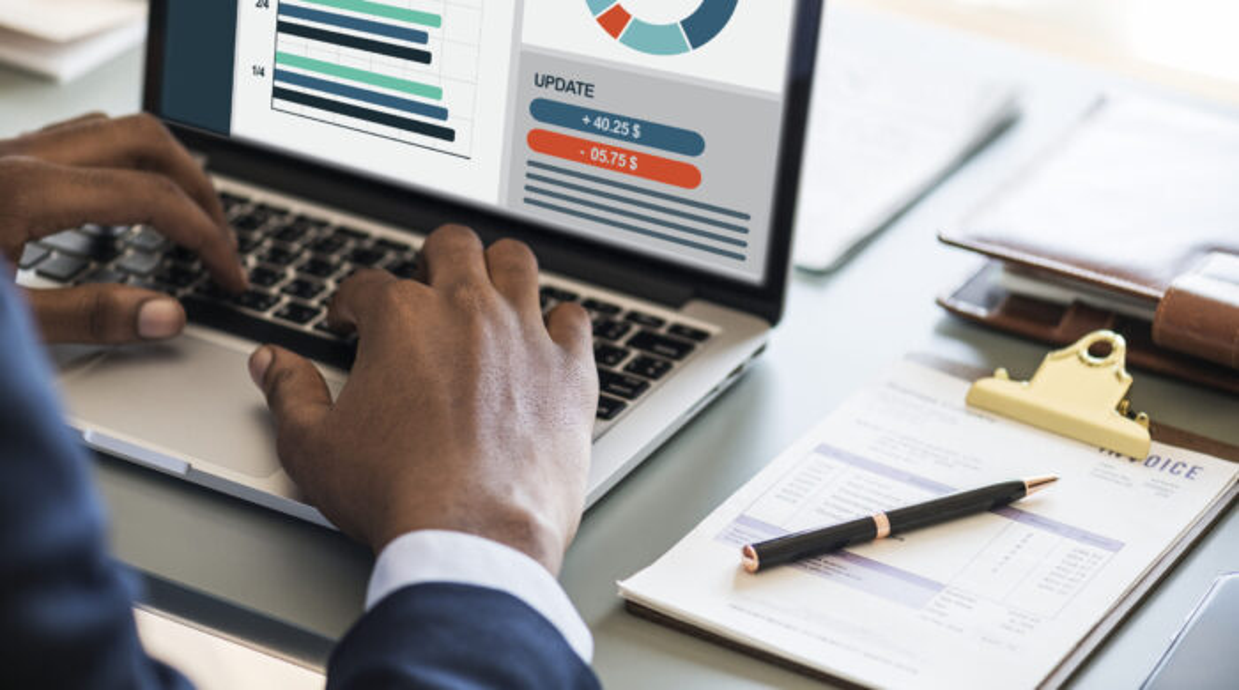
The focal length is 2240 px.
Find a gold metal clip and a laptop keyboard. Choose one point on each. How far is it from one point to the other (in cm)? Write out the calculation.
Gold metal clip: at (1073, 397), depth ≈ 85.5 cm
Laptop keyboard: at (312, 283), depth ≈ 90.5 cm
Offset in the image plane ≈ 30.1 cm
Depth offset = 90.5 − 85.5 = 5.0 cm
Distance = √(offset in the image plane² + depth offset²) = √(30.1² + 5.0²) = 30.5 cm
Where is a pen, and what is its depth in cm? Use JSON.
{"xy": [885, 522], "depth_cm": 78.3}
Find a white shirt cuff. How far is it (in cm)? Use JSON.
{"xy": [478, 574], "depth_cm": 69.3}
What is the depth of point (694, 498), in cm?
81.4
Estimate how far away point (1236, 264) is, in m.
0.90
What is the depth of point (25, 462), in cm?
55.5
